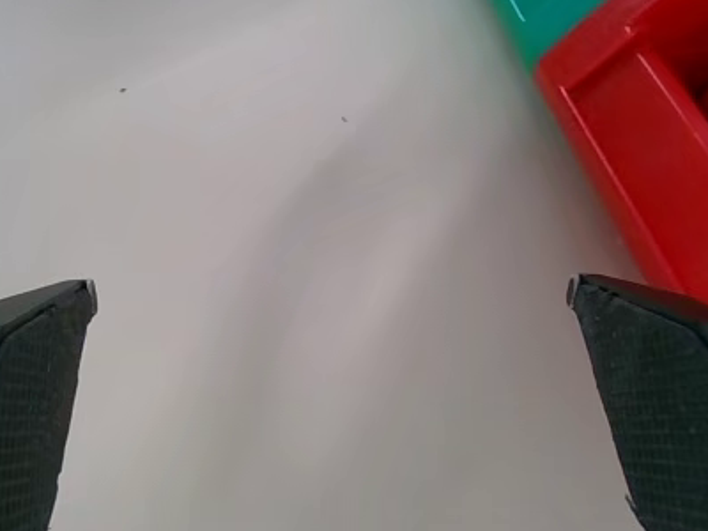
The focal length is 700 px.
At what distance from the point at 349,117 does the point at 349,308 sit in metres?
0.071

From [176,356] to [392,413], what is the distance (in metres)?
0.055

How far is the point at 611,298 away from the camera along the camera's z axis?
94 mm

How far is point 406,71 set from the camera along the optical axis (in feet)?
0.770

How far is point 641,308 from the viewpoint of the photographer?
87 mm

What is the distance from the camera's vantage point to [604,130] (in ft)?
0.593

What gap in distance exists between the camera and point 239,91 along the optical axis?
0.228 meters

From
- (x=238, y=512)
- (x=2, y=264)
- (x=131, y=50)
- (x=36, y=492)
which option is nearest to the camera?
(x=36, y=492)

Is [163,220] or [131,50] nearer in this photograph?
[163,220]

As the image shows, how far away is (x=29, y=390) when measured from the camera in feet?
0.245

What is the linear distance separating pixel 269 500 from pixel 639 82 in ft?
0.434

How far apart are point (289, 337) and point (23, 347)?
0.105m

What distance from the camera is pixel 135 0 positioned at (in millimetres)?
255

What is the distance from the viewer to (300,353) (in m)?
0.174

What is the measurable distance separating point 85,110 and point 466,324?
5.46 inches

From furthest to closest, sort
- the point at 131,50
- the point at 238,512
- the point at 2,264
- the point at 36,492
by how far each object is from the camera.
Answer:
1. the point at 131,50
2. the point at 2,264
3. the point at 238,512
4. the point at 36,492

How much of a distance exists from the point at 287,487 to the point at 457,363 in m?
0.050

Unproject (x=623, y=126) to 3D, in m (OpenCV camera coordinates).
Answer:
(0.066, -0.035, 0.177)

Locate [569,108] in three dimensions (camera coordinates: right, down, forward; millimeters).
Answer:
(56, -41, 186)

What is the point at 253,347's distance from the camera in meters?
0.175

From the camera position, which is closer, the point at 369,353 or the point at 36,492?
the point at 36,492

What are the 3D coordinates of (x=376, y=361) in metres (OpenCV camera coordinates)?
(0.005, 0.023, 0.174)
